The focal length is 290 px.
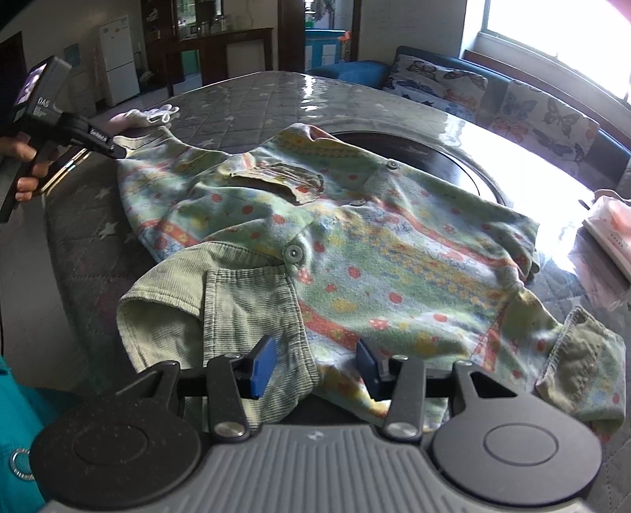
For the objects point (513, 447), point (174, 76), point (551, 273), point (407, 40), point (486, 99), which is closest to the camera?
point (513, 447)

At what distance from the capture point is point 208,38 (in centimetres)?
188.3

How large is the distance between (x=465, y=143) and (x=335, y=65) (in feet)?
4.536

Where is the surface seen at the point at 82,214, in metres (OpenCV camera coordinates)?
(-0.288, -0.073, 0.273)

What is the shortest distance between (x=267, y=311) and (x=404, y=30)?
227.2cm

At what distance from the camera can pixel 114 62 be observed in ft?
8.376

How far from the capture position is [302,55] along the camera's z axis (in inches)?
92.74

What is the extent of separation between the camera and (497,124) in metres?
1.311

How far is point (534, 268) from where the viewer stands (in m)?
0.223

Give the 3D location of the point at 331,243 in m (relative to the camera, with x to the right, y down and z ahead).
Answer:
(0.012, -0.022, 0.216)

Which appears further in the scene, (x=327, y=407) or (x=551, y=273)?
(x=551, y=273)

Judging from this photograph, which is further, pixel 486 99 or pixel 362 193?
pixel 486 99

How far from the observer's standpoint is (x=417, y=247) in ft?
0.735

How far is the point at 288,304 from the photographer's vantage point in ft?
0.545

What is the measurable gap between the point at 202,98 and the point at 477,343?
69.4 cm

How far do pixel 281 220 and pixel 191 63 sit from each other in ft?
15.761

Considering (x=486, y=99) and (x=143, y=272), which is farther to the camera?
(x=486, y=99)

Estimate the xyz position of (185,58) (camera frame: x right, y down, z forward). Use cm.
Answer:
(-197.2, -325.6, 322.2)

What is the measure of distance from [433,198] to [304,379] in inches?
8.72

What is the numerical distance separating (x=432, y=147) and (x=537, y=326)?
0.309 metres

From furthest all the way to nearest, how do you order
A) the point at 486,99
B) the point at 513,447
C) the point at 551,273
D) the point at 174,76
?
1. the point at 174,76
2. the point at 486,99
3. the point at 551,273
4. the point at 513,447

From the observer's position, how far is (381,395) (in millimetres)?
92

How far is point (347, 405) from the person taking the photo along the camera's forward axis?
140mm
